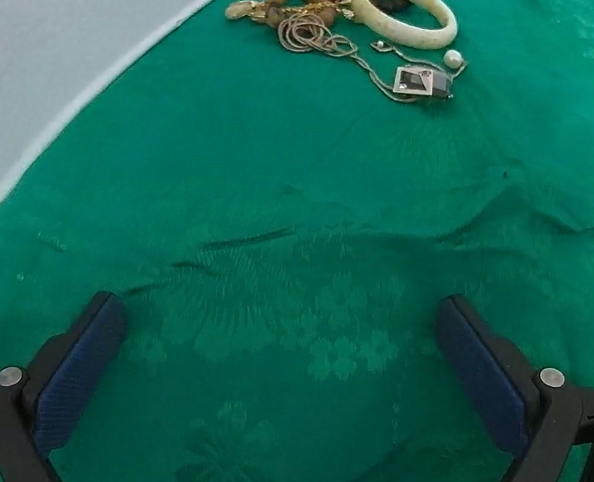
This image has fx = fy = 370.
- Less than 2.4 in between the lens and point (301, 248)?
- No.
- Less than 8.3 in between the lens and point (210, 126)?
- Yes.
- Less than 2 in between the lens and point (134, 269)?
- No.
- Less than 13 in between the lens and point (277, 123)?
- Yes.
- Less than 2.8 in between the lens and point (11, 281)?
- No.
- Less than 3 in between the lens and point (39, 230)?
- No.
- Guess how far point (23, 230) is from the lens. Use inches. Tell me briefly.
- From the lens, point (23, 230) is about 4.6 in away.
